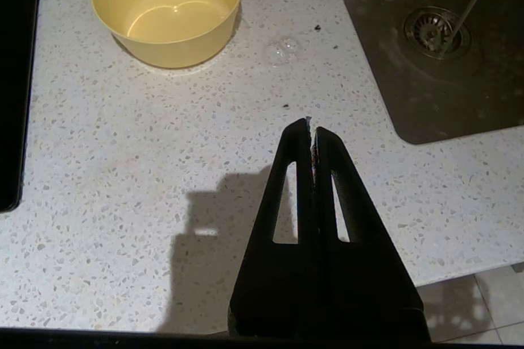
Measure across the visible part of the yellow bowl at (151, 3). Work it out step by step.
Physical size ≈ 12.1 cm
Opposite edges: (92, 3), (239, 3)
Size in the image = 239 − 92 = 147 px
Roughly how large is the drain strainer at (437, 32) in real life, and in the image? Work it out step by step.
Physical size ≈ 11.7 cm
Opposite edges: (407, 17), (468, 48)
Size in the image = √((468 − 407)² + (48 − 17)²) = 68 px
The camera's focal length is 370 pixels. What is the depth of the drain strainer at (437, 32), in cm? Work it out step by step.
Distance from the camera = focal length × physical size ÷ size in the image = 370 × 11.7 ÷ 68 = 63.7 cm
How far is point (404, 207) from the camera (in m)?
0.279
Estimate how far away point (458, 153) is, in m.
0.305
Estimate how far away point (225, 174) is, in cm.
28.1
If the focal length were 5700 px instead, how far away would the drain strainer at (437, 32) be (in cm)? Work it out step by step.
Distance from the camera = focal length × physical size ÷ size in the image = 5700 × 11.7 ÷ 68 = 980.7 cm
